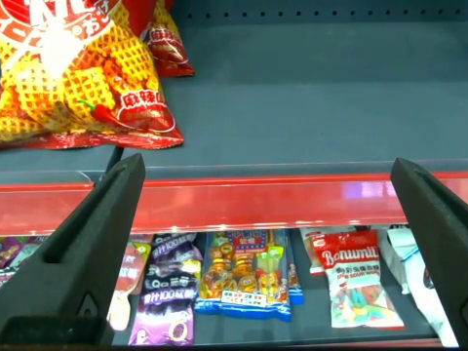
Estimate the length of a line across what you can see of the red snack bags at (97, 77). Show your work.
Real span ≈ 16.9 cm
Edges: (0, 77), (179, 77)
Span in the image = 179 − 0 = 179 px
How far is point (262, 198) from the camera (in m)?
0.23
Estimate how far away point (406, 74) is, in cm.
35.2
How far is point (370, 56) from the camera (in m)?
0.38
